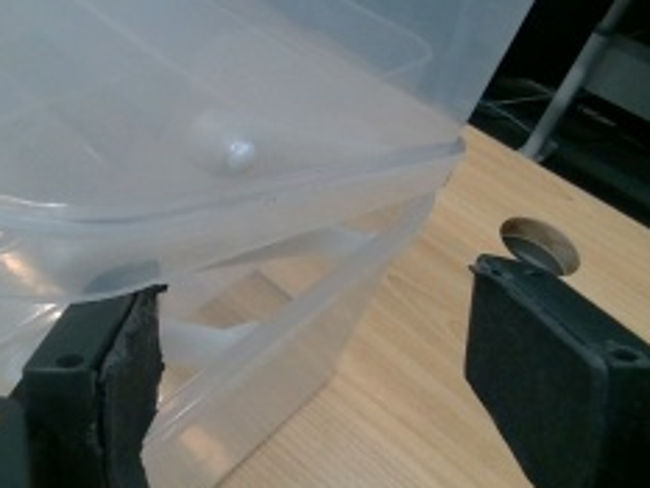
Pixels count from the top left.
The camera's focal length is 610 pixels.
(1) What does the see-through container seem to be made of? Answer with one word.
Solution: Plastic
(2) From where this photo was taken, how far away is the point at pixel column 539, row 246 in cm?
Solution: 38.6
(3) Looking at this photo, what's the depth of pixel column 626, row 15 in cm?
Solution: 148.2
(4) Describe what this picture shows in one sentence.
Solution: Two black gripper fingers are open in front of a clear container and lid on a light wooden table with a round hole in it.
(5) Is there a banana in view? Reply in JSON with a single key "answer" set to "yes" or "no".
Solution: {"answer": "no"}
